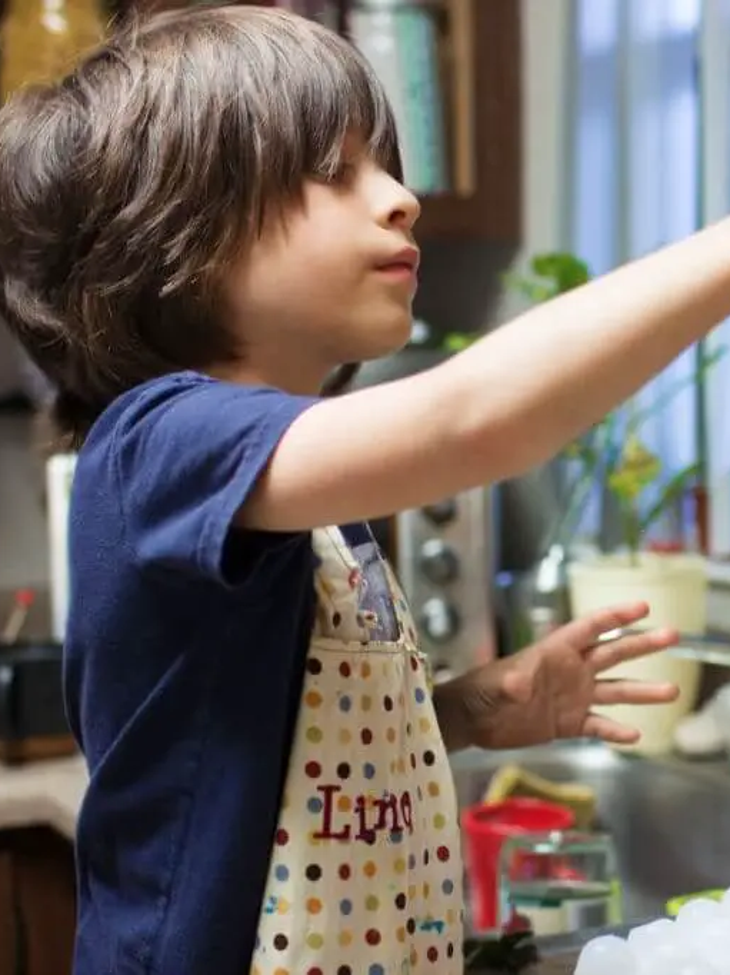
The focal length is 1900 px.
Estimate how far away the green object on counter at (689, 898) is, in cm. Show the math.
Opposite edges: (664, 912), (724, 889)
Actual span ≈ 4.5 cm
Apparent span = √((724 − 664)² + (912 − 889)²) = 64 px
Distance from the camera = focal length × actual span ÷ apparent span = 1900 × 4.5 ÷ 64 = 133.6 cm
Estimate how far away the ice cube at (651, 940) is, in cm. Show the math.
Opposite edges: (629, 941), (672, 924)
Actual span ≈ 2.6 cm
Apparent span = √((672 − 629)² + (941 − 924)²) = 46 px
Distance from the camera = focal length × actual span ÷ apparent span = 1900 × 2.6 ÷ 46 = 107.4 cm
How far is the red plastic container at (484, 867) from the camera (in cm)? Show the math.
Opposite edges: (566, 806), (474, 930)
Actual span ≈ 15.8 cm
Apparent span = √((566 − 474)² + (930 − 806)²) = 154 px
Distance from the camera = focal length × actual span ÷ apparent span = 1900 × 15.8 ÷ 154 = 194.9 cm
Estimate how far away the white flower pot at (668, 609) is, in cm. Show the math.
Opposite edges: (641, 551), (641, 754)
Actual span ≈ 23.4 cm
Apparent span = 754 − 551 = 203 px
Distance from the camera = focal length × actual span ÷ apparent span = 1900 × 23.4 ÷ 203 = 219.0 cm
